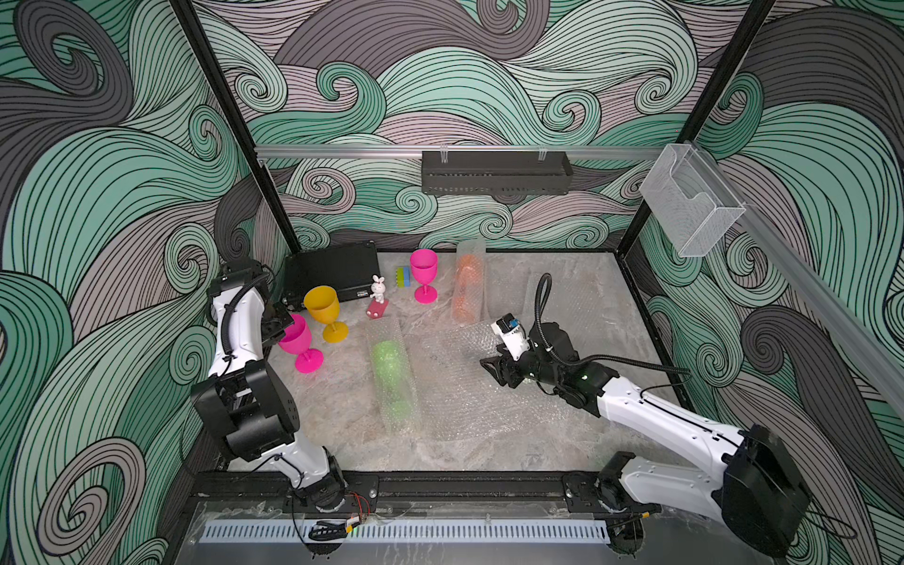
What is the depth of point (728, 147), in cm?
82.3
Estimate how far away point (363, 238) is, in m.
1.22
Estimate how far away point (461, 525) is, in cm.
71.2
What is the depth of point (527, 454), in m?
0.81
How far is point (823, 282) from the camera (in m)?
0.61
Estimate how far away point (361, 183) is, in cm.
105.8
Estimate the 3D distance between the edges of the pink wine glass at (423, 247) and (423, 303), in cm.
19.1
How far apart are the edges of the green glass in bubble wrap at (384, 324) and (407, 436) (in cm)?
28.6
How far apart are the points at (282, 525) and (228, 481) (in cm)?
18.1
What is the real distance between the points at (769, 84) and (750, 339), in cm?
54.8
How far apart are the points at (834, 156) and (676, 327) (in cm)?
53.7
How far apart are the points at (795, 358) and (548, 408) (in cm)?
49.7
